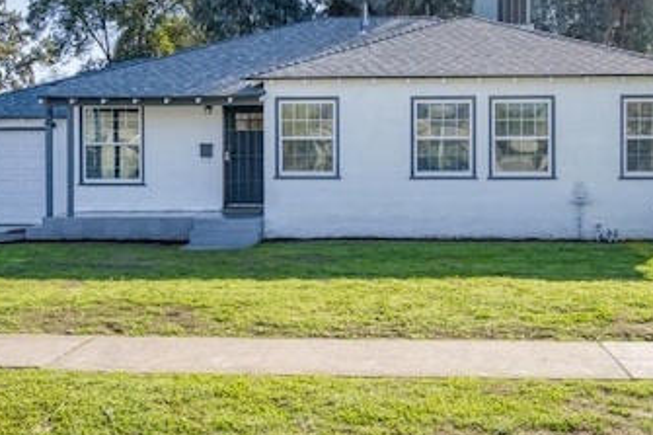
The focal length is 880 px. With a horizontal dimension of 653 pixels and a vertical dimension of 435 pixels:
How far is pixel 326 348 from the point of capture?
756 cm

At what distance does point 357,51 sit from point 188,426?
12.4m

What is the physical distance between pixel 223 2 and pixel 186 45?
24.8 ft

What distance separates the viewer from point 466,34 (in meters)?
18.2

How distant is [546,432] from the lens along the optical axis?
17.5 feet

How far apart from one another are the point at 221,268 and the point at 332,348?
17.0 feet

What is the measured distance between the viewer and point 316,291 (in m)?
10.3

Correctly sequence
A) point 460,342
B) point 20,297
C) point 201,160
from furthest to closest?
point 201,160 → point 20,297 → point 460,342

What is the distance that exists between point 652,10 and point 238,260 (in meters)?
22.7

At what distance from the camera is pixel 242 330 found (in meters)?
8.23

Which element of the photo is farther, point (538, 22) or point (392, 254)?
point (538, 22)

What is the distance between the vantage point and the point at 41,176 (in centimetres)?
1955

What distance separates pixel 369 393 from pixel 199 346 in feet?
6.78

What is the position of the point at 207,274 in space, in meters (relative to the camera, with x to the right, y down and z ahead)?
(-1.62, 0.76, 11.88)

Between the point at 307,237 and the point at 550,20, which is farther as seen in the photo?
the point at 550,20

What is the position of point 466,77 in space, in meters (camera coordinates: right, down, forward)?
(2.50, -2.51, 15.66)

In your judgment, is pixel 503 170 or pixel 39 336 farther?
pixel 503 170

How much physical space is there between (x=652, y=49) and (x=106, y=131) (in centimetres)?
2153

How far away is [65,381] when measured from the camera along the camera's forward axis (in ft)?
20.9

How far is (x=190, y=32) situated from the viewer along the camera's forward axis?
36215mm

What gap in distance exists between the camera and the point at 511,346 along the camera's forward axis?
7.67 meters

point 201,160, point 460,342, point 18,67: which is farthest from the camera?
point 18,67

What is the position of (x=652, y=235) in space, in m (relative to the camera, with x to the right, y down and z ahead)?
(5.81, 0.30, 16.00)
